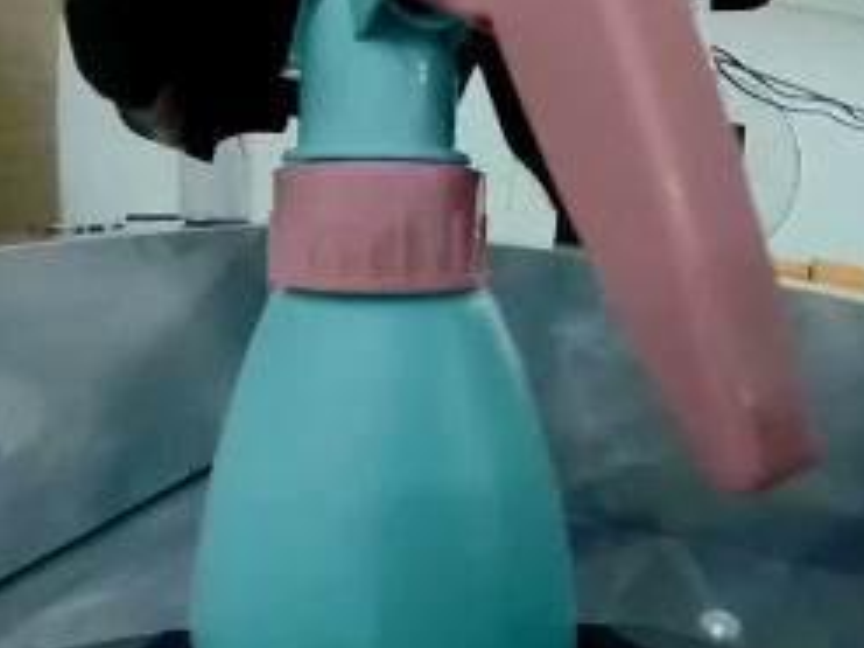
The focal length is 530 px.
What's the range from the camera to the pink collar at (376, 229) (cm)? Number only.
6.0
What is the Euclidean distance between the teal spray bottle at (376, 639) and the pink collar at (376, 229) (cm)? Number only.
4.9
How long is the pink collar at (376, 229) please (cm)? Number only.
2.6
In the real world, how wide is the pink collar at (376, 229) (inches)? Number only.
0.6
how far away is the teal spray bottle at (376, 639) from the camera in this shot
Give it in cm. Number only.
5.9
